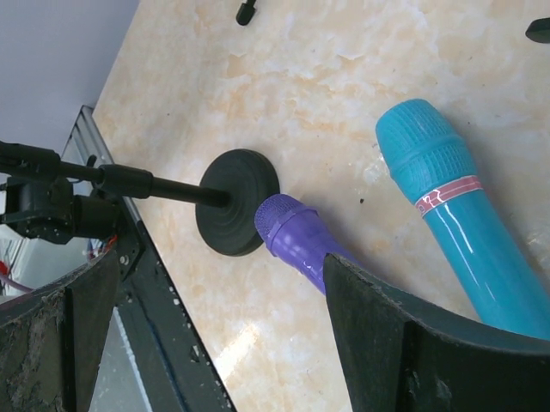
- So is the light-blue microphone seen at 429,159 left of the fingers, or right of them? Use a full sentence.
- In the photo, the light-blue microphone seen at 429,159 is found to the right of the gripper.
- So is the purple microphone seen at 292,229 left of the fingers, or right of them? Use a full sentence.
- In the photo, the purple microphone seen at 292,229 is found to the right of the gripper.
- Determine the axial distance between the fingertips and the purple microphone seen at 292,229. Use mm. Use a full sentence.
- The approach depth from the fingertips to the purple microphone seen at 292,229 is about 87 millimeters.
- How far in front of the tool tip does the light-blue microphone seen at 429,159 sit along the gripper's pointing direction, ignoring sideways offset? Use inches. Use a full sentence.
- Looking down the gripper's axis, the fingertips are behind the light-blue microphone seen at 429,159 by 3.1 inches.
